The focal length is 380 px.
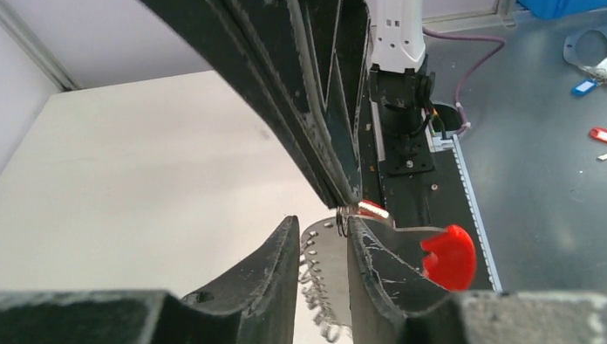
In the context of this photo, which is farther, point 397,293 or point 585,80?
point 585,80

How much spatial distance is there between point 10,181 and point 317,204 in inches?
24.08

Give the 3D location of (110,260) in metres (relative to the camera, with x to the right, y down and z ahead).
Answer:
(-0.295, 0.136, 0.589)

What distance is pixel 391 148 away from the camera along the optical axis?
1.951ft

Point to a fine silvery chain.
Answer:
(310, 273)

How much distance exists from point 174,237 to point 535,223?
1.707ft

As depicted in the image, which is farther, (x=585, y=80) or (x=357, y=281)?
(x=585, y=80)

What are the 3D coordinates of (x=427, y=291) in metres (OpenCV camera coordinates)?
(0.026, 0.025, 0.076)

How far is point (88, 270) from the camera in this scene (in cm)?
58.7

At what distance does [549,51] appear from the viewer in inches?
26.29

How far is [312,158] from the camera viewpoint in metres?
0.128

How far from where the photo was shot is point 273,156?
652 millimetres

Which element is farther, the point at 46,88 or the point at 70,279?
the point at 46,88

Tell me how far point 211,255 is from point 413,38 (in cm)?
40.8

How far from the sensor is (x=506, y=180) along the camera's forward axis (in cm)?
52.6

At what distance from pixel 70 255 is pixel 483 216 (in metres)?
0.631

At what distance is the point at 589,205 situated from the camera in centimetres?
47.6

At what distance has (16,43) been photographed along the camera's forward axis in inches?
33.18
